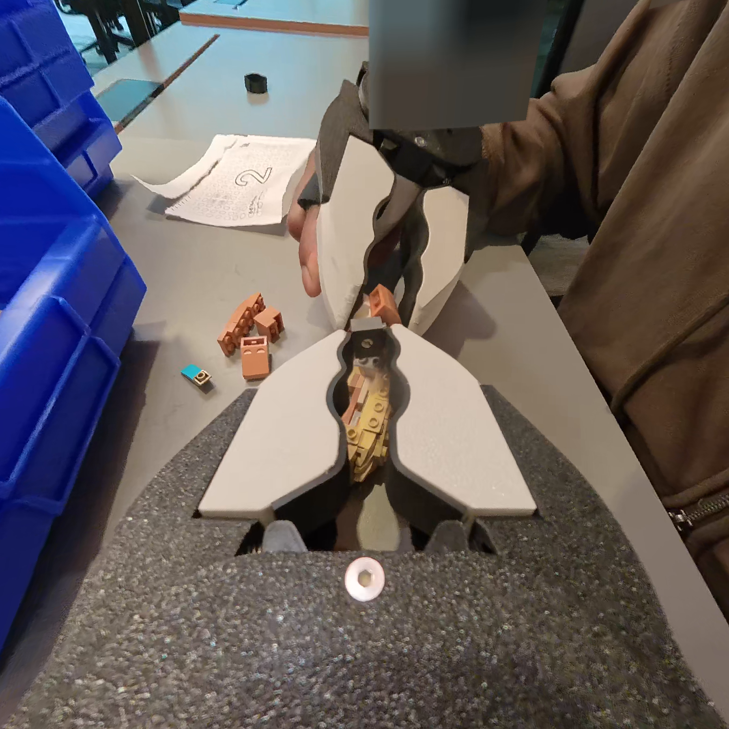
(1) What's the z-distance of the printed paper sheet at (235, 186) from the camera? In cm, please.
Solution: ~34.5 centimetres
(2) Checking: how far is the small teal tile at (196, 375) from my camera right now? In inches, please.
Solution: ~7.8 inches
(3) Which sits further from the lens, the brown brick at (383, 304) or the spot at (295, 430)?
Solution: The brown brick at (383, 304)
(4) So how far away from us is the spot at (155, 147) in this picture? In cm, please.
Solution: ~39.7 centimetres
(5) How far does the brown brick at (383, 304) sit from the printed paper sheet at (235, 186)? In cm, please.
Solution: ~30.0 centimetres
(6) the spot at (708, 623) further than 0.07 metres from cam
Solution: Yep
